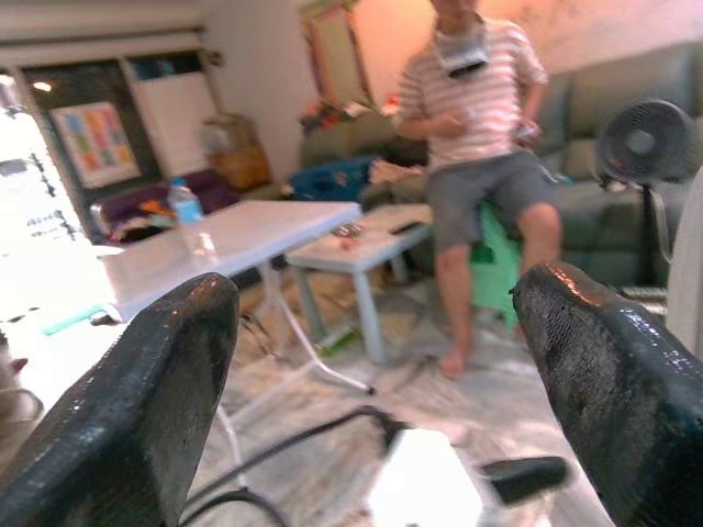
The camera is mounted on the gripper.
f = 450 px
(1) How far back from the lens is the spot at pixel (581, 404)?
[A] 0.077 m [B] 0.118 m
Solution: [A] 0.077 m
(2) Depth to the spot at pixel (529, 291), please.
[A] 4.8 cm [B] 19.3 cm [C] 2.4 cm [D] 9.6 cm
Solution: [D] 9.6 cm
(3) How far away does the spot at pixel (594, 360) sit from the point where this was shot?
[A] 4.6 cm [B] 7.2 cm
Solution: [B] 7.2 cm
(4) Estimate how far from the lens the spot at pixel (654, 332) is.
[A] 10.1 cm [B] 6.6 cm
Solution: [B] 6.6 cm
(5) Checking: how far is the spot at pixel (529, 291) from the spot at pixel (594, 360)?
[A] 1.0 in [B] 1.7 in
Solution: [A] 1.0 in
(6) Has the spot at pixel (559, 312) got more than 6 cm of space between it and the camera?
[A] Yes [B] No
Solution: [A] Yes
